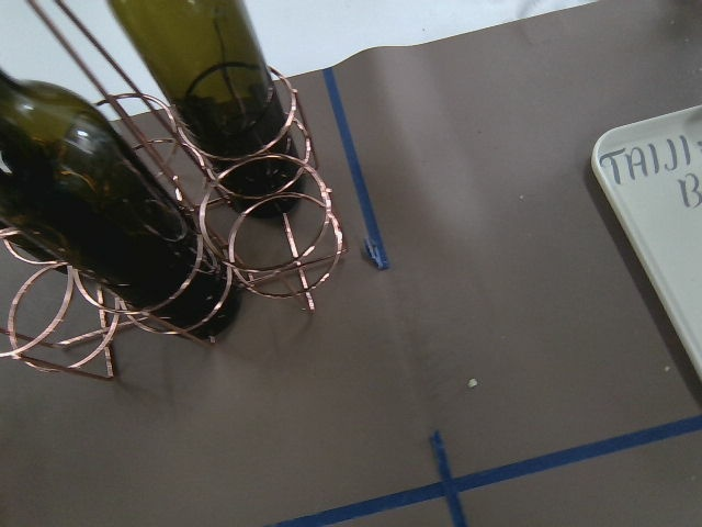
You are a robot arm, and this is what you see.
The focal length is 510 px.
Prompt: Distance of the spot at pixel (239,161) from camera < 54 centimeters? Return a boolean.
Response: true

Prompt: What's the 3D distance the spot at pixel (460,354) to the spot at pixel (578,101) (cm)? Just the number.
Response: 26.4

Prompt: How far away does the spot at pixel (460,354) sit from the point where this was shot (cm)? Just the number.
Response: 40.4

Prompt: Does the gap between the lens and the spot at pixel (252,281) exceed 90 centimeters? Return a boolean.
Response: false

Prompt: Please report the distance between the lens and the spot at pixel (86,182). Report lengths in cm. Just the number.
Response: 23.9

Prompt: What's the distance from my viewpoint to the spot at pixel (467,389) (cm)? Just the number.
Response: 39.4

